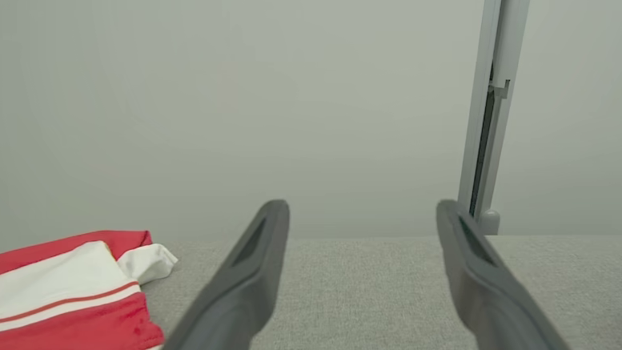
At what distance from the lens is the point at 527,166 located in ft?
2.386

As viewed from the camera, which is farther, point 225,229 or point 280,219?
point 225,229

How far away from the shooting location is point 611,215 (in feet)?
2.474

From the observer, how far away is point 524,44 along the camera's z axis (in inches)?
25.49

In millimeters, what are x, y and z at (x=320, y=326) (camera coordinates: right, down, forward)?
(7, 117, 299)

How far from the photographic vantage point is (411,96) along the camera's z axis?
67.7 centimetres

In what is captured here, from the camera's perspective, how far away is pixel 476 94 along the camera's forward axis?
675 millimetres

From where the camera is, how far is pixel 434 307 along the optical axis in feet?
1.012

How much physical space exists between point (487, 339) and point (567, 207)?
33.55 inches

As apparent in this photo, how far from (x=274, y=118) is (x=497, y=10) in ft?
1.386

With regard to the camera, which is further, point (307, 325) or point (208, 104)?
point (208, 104)

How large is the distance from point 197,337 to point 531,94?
30.16 inches

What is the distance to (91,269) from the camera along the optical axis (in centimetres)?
31.4

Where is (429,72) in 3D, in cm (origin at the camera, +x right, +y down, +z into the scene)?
(20.5, -17.9, 66.2)

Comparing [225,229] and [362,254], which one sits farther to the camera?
[225,229]

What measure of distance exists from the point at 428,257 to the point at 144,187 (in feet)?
1.788

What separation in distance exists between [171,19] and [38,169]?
34.8 centimetres

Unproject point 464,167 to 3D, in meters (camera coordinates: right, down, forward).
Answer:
(0.297, -0.014, 0.726)

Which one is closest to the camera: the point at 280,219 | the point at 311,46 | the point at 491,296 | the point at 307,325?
the point at 491,296

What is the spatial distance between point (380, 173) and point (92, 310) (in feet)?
1.748

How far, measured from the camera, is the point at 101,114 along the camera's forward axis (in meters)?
0.696

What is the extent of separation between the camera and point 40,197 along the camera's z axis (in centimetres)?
74.7

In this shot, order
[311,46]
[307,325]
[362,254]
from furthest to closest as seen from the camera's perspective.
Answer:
[311,46], [362,254], [307,325]
